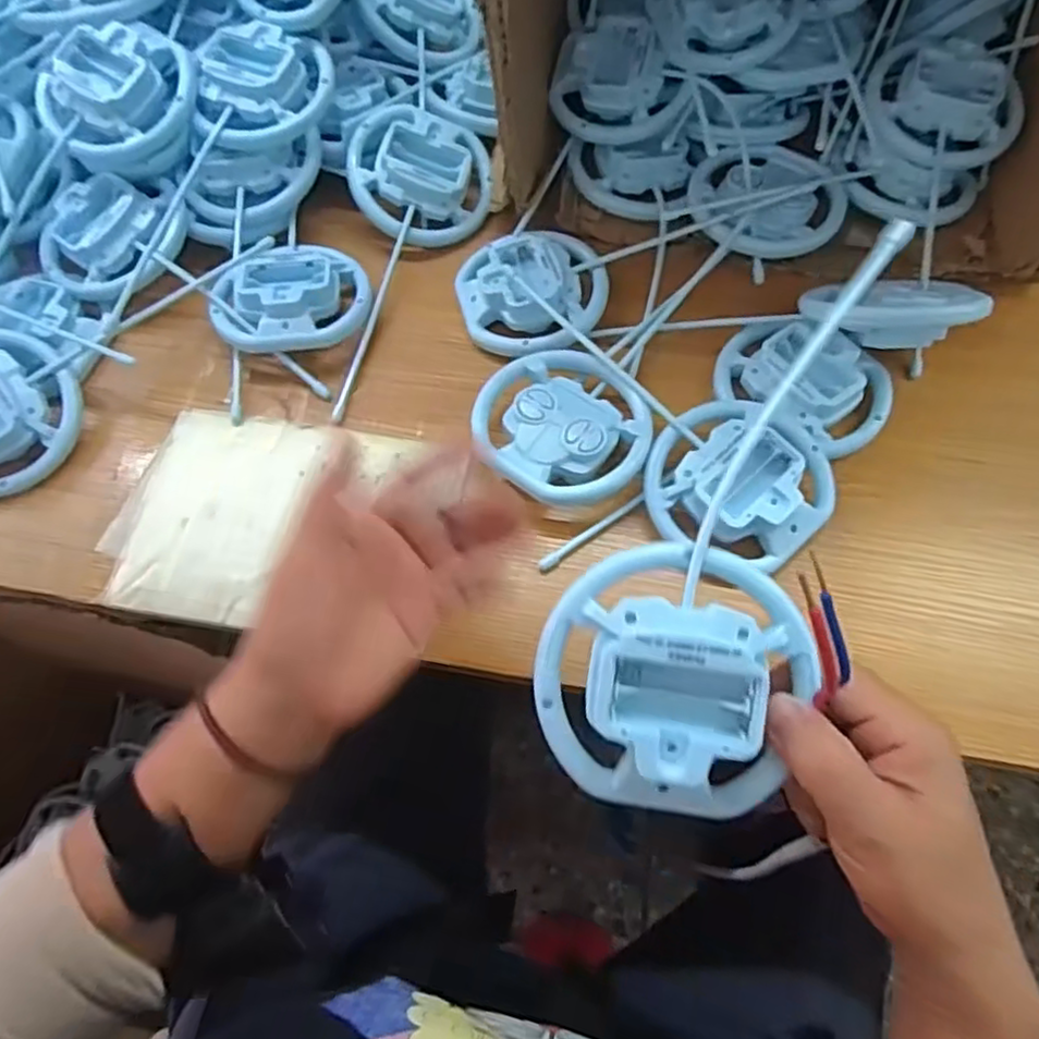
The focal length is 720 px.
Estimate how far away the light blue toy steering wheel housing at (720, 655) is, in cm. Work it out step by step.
Opposite edges: (885, 227), (772, 795)
Real span ≈ 21.6 cm
Apparent span = √((885 − 772)² + (795 − 227)²) = 579 px
Depth = focal length × real span / apparent span = 720 × 21.6 / 579 = 26.9 cm
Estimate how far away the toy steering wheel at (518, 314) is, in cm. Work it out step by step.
Opposite edges: (455, 294), (608, 294)
Real span ≈ 10.3 cm
Apparent span = 608 − 455 = 153 px
Depth = focal length × real span / apparent span = 720 × 10.3 / 153 = 48.5 cm
